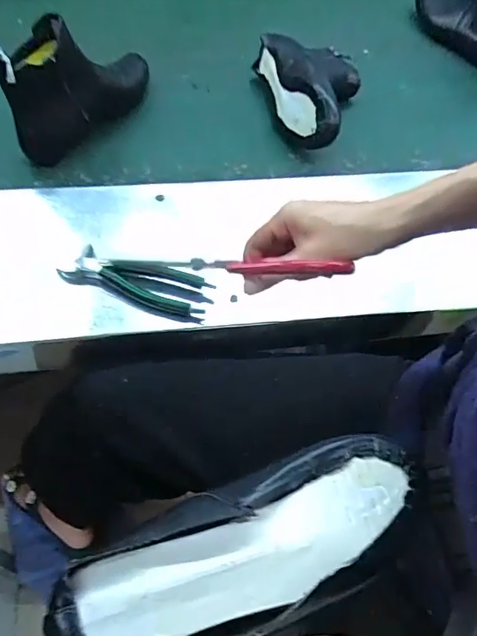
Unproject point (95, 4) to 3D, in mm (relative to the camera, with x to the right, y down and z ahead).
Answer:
(-309, -656, 1059)

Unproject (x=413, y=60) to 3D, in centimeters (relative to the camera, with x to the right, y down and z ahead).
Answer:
(30.6, -44.9, 92.0)

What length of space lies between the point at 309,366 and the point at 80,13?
3.286ft

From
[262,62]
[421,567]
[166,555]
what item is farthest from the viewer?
[262,62]

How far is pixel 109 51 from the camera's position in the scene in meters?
1.129

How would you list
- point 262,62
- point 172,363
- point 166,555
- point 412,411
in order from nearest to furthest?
1. point 166,555
2. point 412,411
3. point 172,363
4. point 262,62

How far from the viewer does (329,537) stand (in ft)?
0.893

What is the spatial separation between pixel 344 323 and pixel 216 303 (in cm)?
14.7

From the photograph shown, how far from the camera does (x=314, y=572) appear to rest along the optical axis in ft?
0.851

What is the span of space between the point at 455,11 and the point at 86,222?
82.3 cm

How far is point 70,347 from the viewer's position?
1.578 feet

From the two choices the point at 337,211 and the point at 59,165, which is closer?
the point at 337,211

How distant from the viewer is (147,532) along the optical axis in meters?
0.258

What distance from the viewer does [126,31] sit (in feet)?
3.624

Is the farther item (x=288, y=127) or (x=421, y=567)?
(x=288, y=127)

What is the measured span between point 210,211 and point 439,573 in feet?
1.574

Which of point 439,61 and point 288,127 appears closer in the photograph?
point 288,127

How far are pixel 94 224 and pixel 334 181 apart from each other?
32.7 cm

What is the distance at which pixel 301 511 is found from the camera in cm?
27.8

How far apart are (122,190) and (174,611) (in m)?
0.499

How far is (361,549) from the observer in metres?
0.271

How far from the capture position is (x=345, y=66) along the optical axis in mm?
839

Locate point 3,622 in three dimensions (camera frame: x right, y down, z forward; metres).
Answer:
(-0.525, 0.681, 0.929)
